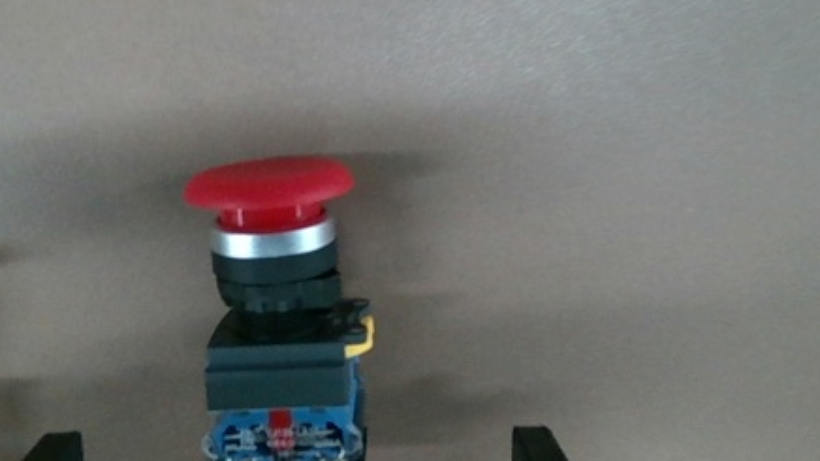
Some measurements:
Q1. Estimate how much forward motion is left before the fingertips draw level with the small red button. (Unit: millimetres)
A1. 14

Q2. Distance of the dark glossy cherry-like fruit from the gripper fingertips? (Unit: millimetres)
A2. no dark glossy cherry-like fruit in this image

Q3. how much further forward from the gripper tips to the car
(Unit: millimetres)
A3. not in view

